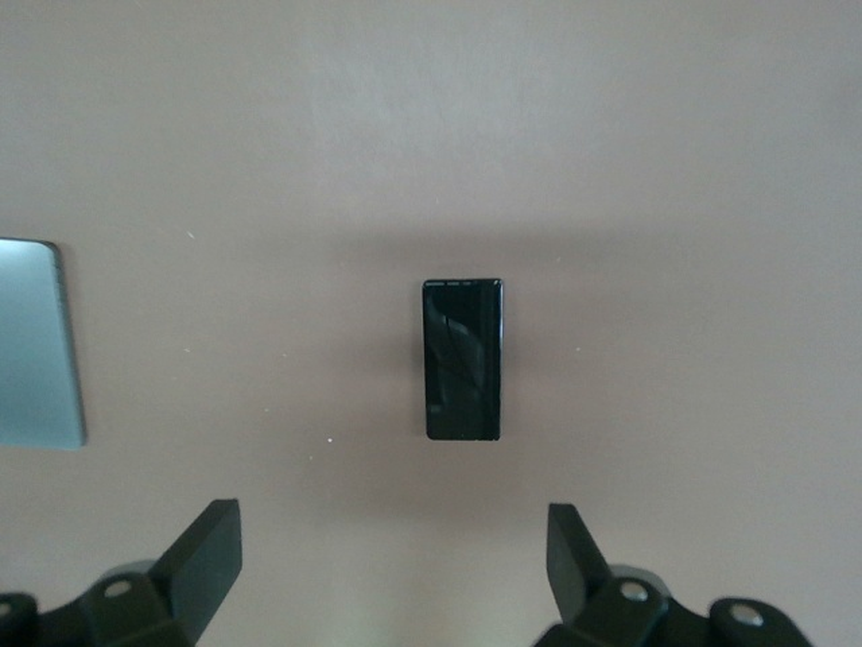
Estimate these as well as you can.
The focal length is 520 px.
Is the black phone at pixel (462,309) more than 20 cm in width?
No
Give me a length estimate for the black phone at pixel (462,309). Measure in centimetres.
15.5 cm
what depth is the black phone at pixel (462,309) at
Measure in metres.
0.466 m
